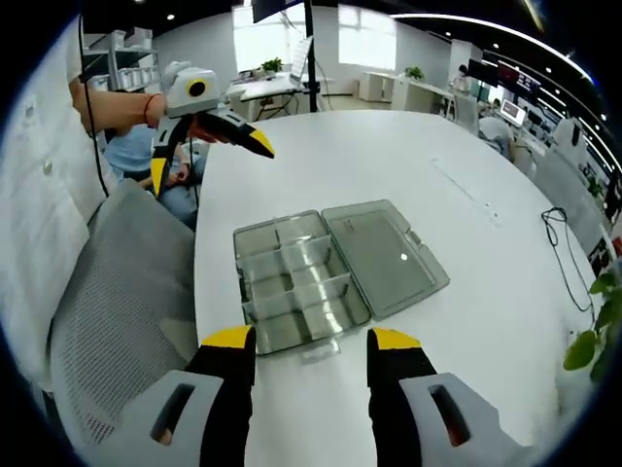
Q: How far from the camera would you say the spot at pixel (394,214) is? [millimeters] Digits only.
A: 285
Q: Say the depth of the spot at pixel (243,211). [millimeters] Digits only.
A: 341
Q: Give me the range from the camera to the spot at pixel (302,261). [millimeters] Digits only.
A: 255
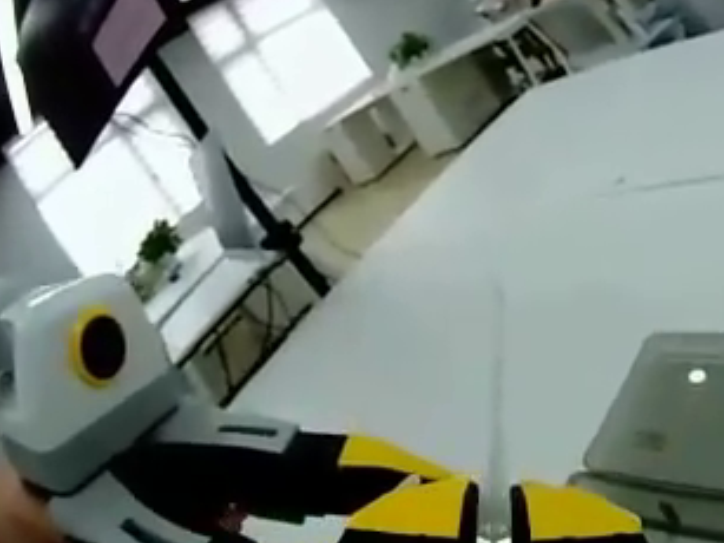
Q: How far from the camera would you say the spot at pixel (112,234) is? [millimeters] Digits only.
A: 4369
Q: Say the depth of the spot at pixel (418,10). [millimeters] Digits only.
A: 5856
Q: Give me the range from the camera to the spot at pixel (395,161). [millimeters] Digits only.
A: 4975
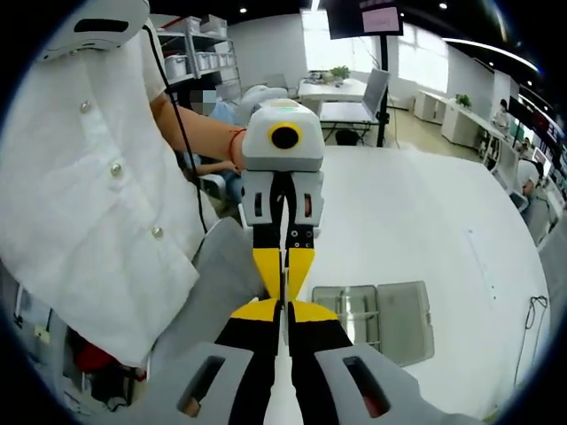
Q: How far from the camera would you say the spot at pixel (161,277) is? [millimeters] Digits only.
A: 167
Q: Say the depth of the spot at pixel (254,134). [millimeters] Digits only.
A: 143
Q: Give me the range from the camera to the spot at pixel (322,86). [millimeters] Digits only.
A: 2134
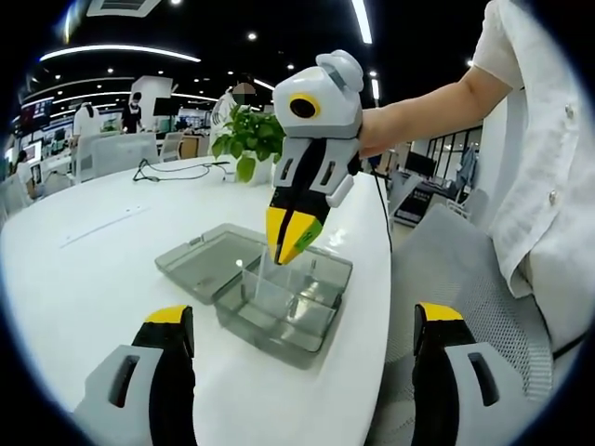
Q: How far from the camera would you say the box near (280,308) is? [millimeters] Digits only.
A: 225
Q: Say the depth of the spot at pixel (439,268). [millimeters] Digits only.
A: 242
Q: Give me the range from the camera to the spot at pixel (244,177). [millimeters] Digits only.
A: 648
